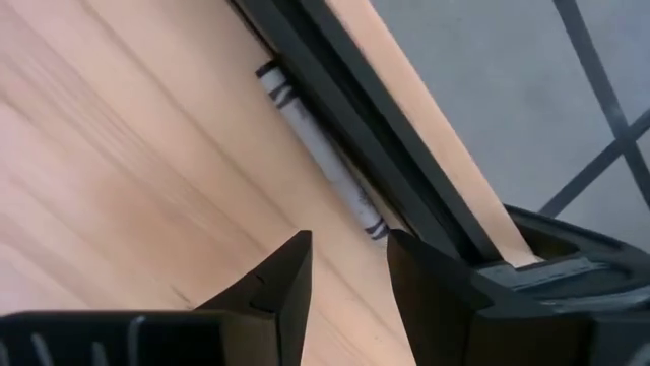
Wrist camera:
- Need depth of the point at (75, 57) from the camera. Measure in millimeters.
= 105
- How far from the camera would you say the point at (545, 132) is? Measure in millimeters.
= 994
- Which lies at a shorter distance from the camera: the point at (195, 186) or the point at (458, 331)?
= point at (458, 331)
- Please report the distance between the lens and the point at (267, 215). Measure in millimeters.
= 128
